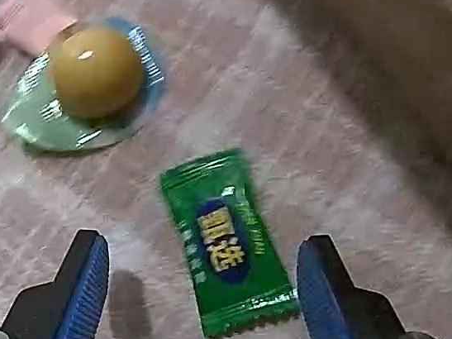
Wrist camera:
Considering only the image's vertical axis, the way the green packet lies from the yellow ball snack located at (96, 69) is down.
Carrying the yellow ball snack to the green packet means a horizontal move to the right in the frame.
